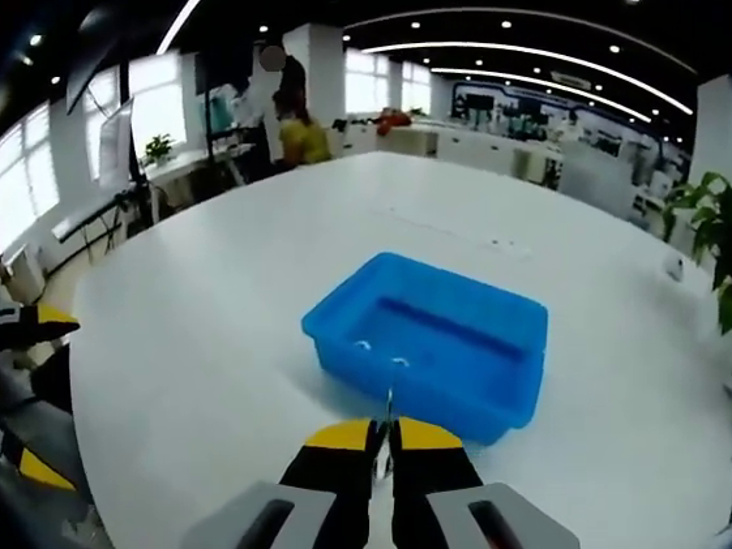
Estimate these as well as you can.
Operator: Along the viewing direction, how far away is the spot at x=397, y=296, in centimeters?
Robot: Depth: 27.6 cm.
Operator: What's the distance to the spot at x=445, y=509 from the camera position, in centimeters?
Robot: Roughly 4.3 cm.
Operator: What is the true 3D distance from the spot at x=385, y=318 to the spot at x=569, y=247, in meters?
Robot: Best guess: 0.393 m.
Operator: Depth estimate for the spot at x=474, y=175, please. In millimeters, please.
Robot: Approximately 802 mm.
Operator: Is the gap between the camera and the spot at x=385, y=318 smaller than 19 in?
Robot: yes
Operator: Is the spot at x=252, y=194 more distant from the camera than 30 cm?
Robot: yes
